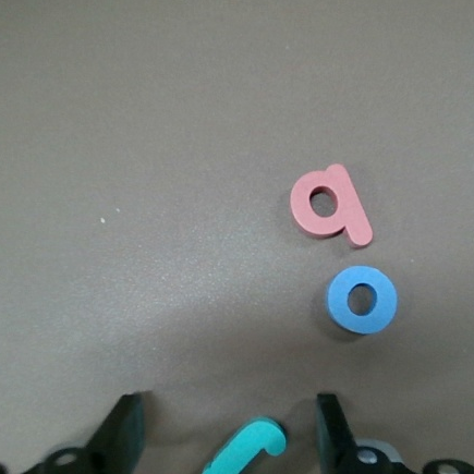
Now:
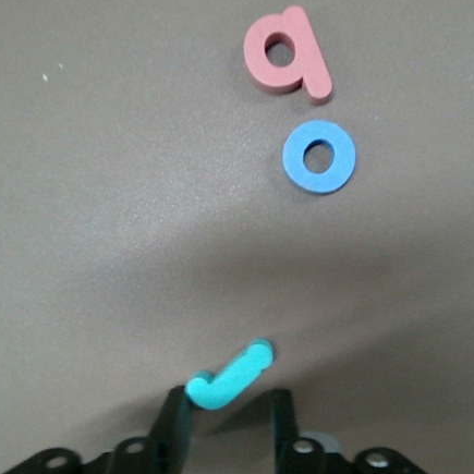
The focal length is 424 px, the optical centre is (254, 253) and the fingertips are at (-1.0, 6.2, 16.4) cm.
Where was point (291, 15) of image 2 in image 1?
[333, 172]
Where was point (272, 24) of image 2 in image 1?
[317, 179]
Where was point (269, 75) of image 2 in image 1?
[314, 224]
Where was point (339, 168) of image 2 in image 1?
[382, 311]
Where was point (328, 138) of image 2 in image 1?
[370, 282]
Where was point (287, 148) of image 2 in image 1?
[331, 291]
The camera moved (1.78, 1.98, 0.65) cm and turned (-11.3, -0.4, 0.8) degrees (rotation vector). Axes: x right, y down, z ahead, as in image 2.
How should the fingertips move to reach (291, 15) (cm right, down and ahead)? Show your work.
Match in image 1: (333, 172)
Lens distortion: small
Without the rotation = (333, 172) rotated by (11.3, 0.4, -0.8) degrees = (339, 79)
Shift in y = 79 - 15 = 64 px
Pixels from centre = 79 - 253 = -174 px
Depth = (focal length * move down - pixels from centre * move ahead) / shift = (424 * 1.98 - (-174) * 0.65) / 64 = (839.52 - (-113.1)) / 64 = 952.62 / 64 = 14.9 cm
Right of the camera = (x - centre x) * depth / focal length = (291 - 254) * 14.9 / 424 = 1.3 cm
Down from the camera = (y - centre y) * depth / focal length = (15 - 253) * 14.9 / 424 = -8.4 cm
From the fingertips = (right, down, depth) - fingertips = (1.3, -8.4, 14.9) - (-1.0, 6.2, 16.4) = (2.3, -14.6, -1.5) cm
Between the fingers? no
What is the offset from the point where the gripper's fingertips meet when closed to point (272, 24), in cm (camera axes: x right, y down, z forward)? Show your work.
Match in image 1: (317, 179)
Lens distortion: small
Without the rotation = (317, 179) rotated by (11.3, 0.4, -0.8) degrees = (322, 87)
Shift in y = 87 - 24 = 63 px
Pixels from centre = 87 - 253 = -166 px
Depth = (focal length * move down - pixels from centre * move ahead) / shift = (424 * 1.98 - (-166) * 0.65) / 63 = (839.52 - (-107.9)) / 63 = 947.42 / 63 = 15.0 cm
Right of the camera = (x - centre x) * depth / focal length = (272 - 254) * 15.0 / 424 = 0.6 cm
Down from the camera = (y - centre y) * depth / focal length = (24 - 253) * 15.0 / 424 = -8.1 cm
From the fingertips = (right, down, depth) - fingertips = (0.6, -8.1, 15.0) - (-1.0, 6.2, 16.4) = (1.6, -14.3, -1.4) cm
Between the fingers? no
